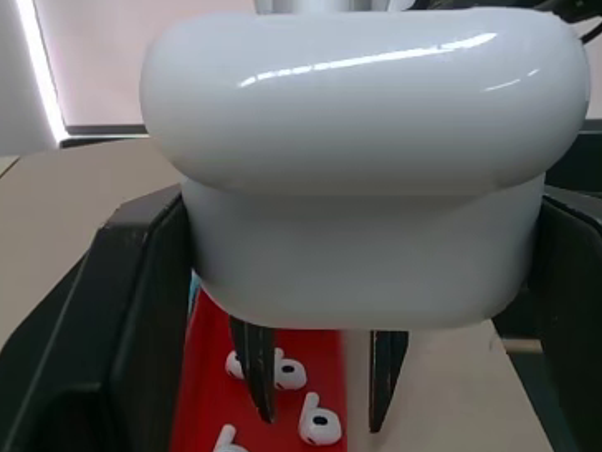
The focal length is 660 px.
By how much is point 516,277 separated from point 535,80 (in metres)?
0.032

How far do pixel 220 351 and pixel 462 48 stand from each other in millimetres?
284

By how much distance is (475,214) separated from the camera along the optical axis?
0.086m

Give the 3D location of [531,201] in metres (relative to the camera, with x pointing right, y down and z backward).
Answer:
(0.031, -0.003, -0.087)

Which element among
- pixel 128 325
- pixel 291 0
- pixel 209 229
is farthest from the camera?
pixel 291 0

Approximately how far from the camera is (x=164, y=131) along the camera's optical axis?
0.079m

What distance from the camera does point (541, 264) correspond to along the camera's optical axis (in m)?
0.094

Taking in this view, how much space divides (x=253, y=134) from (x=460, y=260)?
34 mm

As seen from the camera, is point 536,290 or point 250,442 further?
point 250,442

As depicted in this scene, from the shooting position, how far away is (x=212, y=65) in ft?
0.250

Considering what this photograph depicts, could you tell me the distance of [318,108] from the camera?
0.244 feet

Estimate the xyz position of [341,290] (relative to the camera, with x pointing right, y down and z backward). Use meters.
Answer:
(0.006, 0.009, -0.095)

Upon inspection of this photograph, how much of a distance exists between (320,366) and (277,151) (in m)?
0.258

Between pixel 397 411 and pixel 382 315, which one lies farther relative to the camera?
pixel 397 411

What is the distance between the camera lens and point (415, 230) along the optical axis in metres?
0.088

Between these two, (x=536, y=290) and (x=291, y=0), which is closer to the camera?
(x=536, y=290)

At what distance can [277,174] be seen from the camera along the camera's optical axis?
0.079m

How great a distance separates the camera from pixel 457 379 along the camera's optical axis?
31.0 cm

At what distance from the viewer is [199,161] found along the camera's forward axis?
7.9 centimetres

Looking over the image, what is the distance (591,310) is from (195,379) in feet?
0.851

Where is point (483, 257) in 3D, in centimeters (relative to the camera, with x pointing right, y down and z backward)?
(2.5, 0.4, -8.9)

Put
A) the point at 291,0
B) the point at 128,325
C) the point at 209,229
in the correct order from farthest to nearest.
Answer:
the point at 291,0 → the point at 209,229 → the point at 128,325
